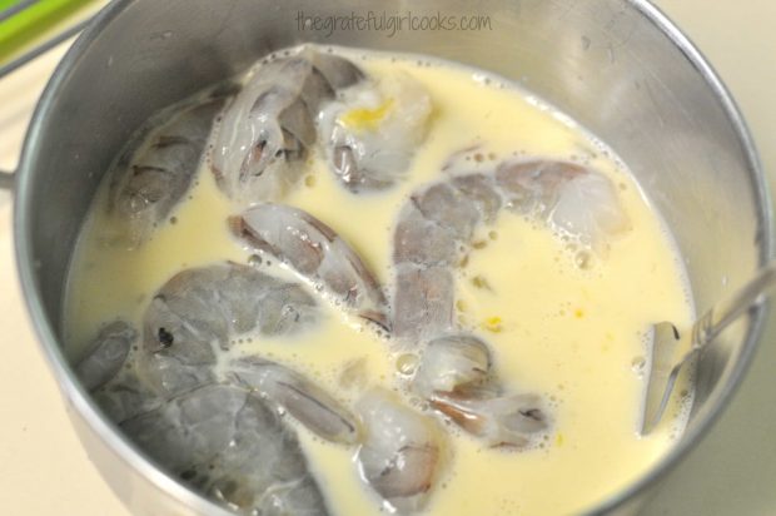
Distance (the shrimp submerged in liquid at <313, 254>, pixel <154, 266>):
4 cm
Distance (pixel <707, 164>, the raw shrimp at <476, 206>):
6 cm
Distance (pixel <5, 268>, pixel <237, 373>):
7 cm
distance camera to the raw shrimp at <476, 206>:
40 cm
the shrimp submerged in liquid at <313, 254> camera range:
39 cm
camera range to pixel <707, 164>:
39 cm
measured depth of pixel <5, 268>:
39 cm
pixel <154, 266> distance from lens:
39 cm
